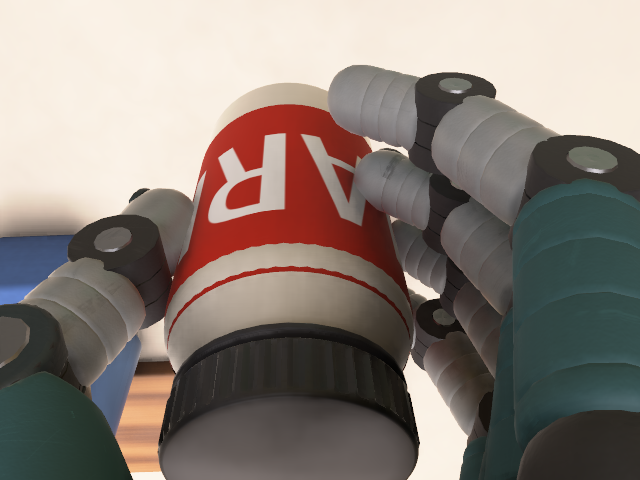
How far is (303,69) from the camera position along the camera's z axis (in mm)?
318

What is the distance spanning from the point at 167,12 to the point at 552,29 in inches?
8.92

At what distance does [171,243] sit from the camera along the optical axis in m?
0.127

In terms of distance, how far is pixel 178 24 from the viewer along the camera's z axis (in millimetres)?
299

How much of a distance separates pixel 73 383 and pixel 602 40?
13.36 inches

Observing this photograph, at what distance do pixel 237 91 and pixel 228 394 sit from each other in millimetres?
269

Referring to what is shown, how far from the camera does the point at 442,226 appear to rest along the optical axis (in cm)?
11.8

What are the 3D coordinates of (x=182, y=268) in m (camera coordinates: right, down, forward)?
(-0.031, 0.007, 0.118)

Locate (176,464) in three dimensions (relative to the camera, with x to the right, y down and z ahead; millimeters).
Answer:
(-27, 43, 98)

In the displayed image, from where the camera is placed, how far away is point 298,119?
0.150 m

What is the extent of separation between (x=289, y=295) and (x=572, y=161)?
5.5 cm

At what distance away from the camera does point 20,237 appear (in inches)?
15.24

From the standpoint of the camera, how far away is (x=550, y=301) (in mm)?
60

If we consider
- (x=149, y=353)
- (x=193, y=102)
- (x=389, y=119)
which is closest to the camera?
(x=389, y=119)

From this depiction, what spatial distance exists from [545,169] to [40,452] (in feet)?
0.284

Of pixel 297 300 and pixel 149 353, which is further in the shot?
pixel 149 353

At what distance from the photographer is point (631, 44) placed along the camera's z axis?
314mm

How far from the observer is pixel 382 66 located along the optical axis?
1.043 feet

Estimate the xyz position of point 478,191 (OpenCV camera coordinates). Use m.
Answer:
(0.029, -0.009, 0.094)

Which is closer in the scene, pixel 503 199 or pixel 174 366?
pixel 503 199

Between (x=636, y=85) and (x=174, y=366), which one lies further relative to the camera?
(x=636, y=85)

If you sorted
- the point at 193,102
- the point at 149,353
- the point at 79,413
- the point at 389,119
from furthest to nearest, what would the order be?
the point at 149,353 → the point at 193,102 → the point at 389,119 → the point at 79,413

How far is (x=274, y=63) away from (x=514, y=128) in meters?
0.251
